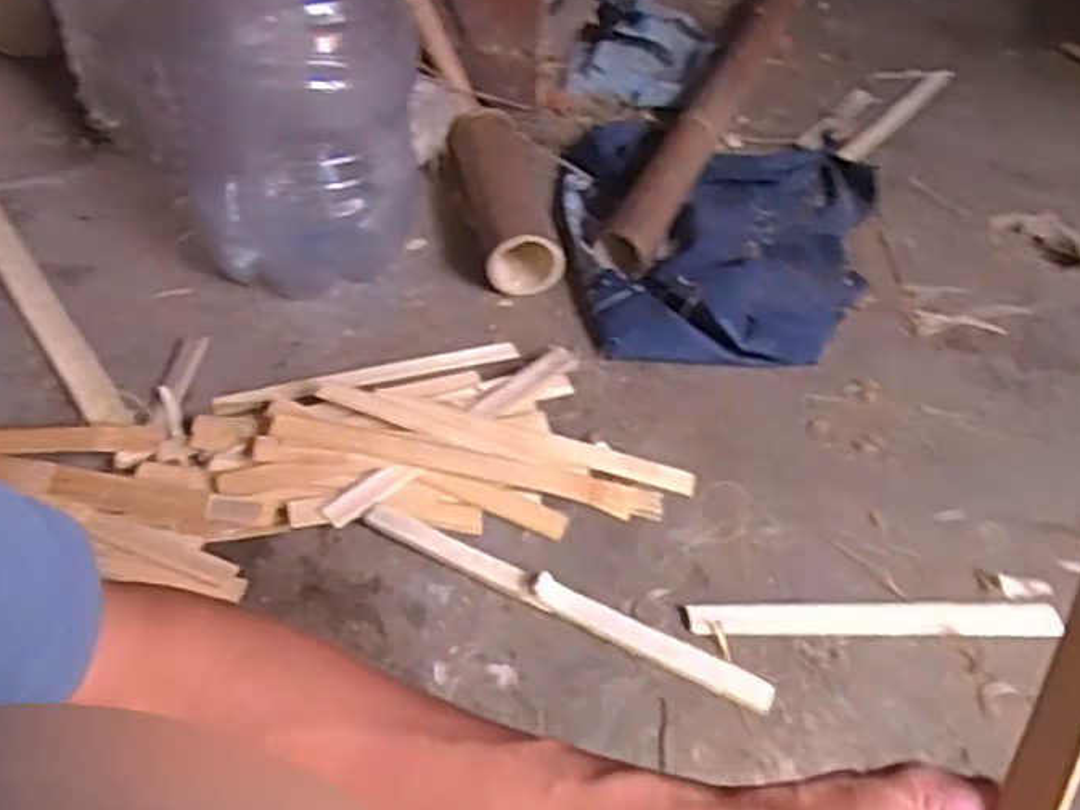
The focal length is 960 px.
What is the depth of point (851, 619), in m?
0.776
